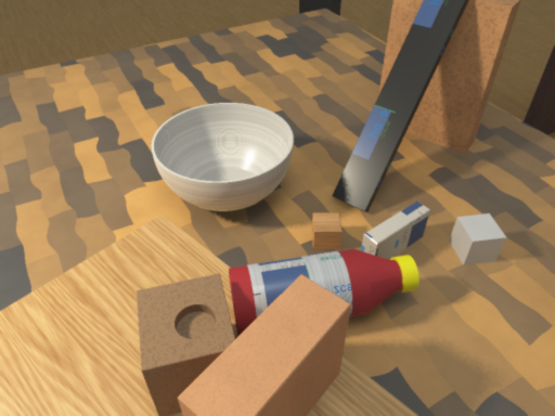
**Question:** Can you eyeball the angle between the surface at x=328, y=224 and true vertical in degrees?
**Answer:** Roughly 90 degrees

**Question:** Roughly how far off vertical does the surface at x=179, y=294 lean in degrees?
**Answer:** Roughly 90 degrees

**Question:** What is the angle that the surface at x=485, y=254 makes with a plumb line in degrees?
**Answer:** Roughly 0 degrees

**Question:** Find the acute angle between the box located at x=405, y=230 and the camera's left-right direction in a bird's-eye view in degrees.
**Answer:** Roughly 38 degrees

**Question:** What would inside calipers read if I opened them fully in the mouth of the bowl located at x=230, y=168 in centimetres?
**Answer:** Roughly 14 centimeters

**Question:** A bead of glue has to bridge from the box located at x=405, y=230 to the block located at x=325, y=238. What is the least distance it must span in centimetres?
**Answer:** Roughly 2 centimeters

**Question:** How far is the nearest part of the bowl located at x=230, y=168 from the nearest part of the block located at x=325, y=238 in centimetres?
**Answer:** Roughly 4 centimeters

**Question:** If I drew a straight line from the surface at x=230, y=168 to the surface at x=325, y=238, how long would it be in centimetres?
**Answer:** Roughly 15 centimeters

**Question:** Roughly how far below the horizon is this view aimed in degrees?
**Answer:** Roughly 42 degrees

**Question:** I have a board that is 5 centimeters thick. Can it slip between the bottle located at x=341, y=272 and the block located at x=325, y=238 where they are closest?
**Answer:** No

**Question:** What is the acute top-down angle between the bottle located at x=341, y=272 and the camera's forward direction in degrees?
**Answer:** Roughly 79 degrees

